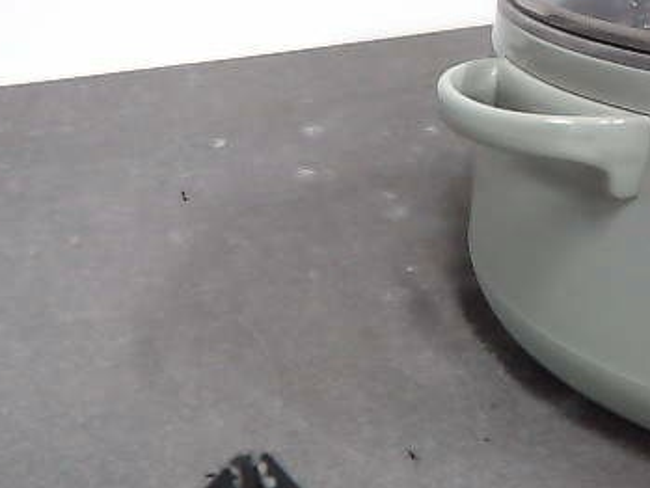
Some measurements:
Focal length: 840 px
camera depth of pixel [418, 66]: 0.711 meters
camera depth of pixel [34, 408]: 0.340 meters
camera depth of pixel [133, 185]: 0.542 meters
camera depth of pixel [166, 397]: 0.345 meters
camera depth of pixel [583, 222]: 0.282 meters
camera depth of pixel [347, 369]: 0.359 meters
